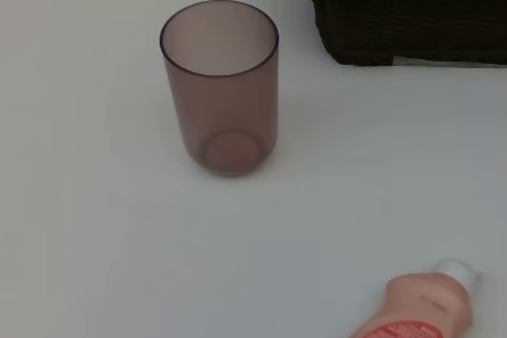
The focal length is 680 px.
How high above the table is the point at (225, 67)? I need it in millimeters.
51
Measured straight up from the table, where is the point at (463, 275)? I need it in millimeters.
26
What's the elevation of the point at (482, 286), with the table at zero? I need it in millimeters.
0
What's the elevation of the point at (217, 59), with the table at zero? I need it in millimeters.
58
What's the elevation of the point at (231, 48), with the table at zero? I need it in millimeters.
66
